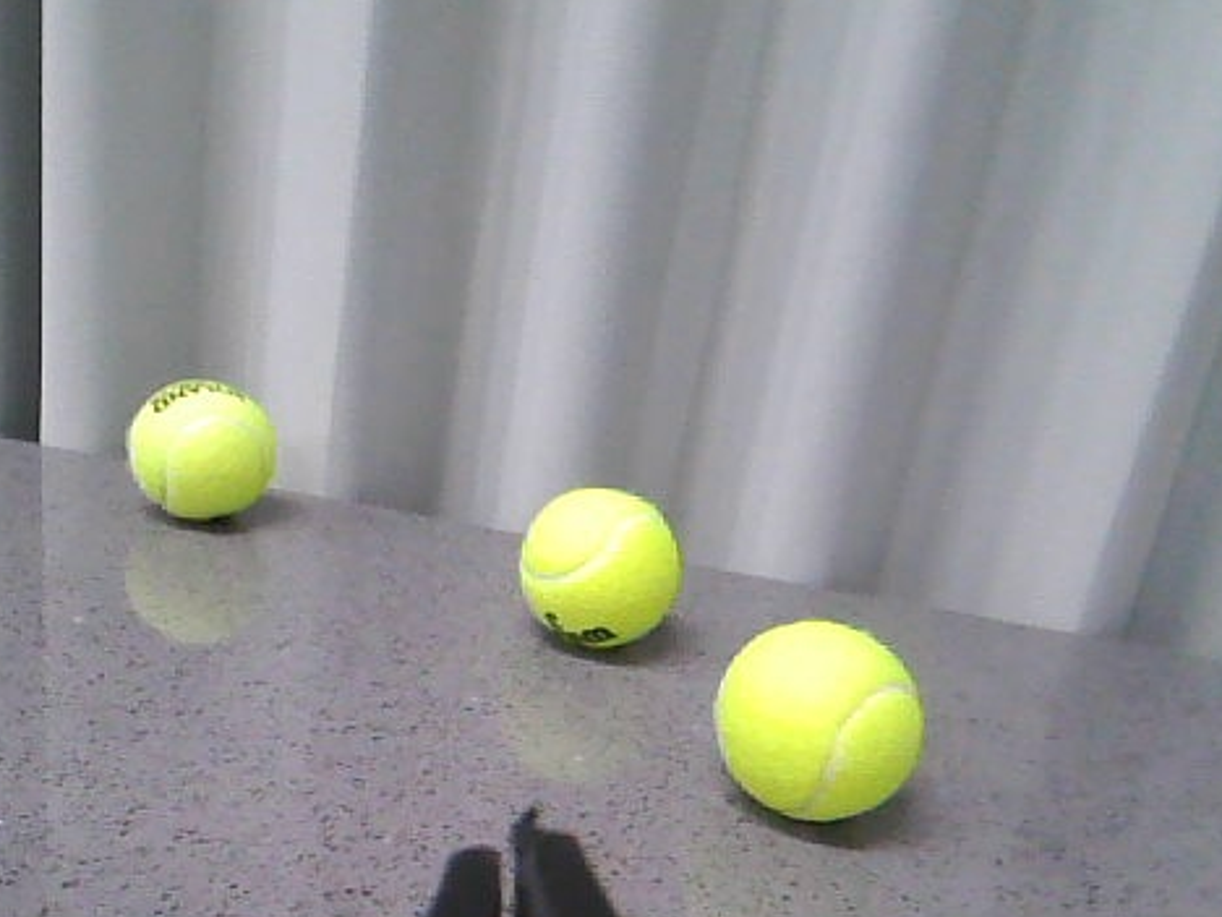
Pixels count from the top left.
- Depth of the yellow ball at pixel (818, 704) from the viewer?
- ~40.8 centimeters
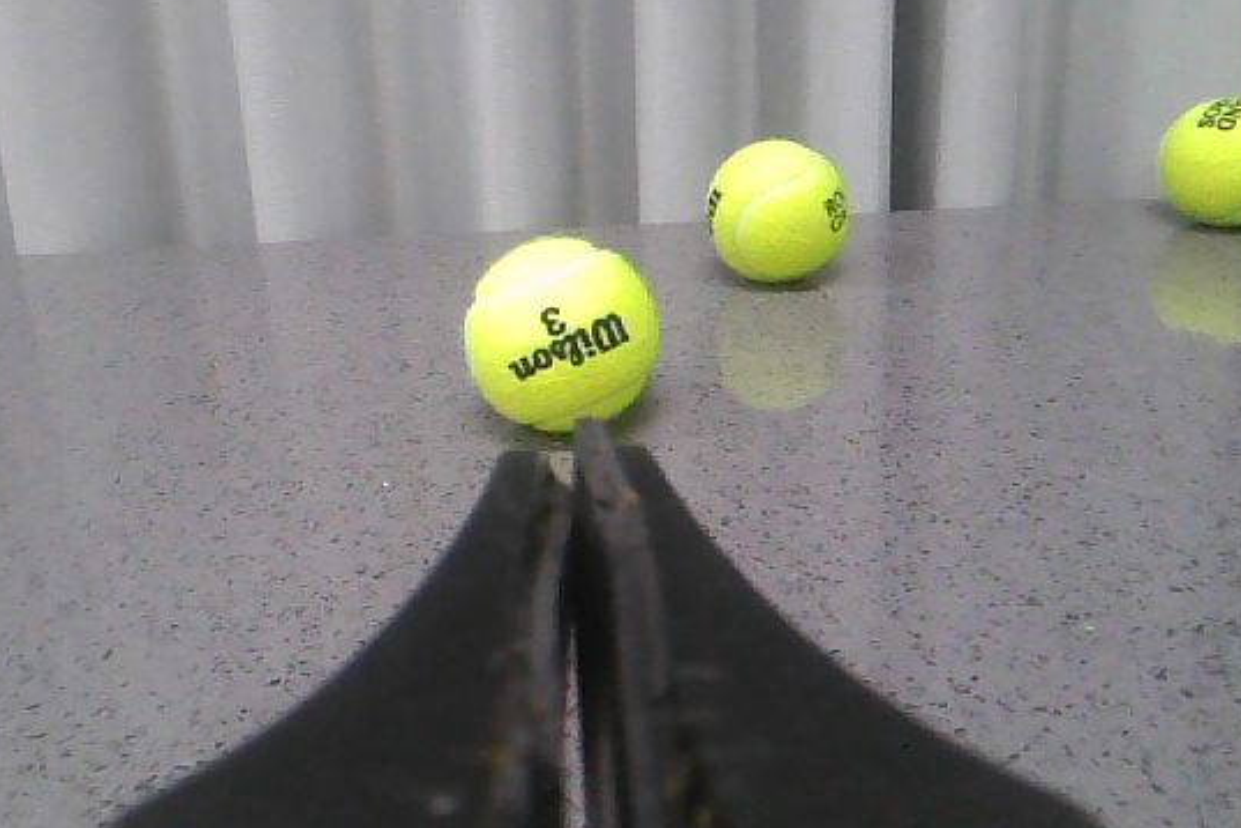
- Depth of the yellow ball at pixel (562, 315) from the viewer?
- ~37.2 centimeters
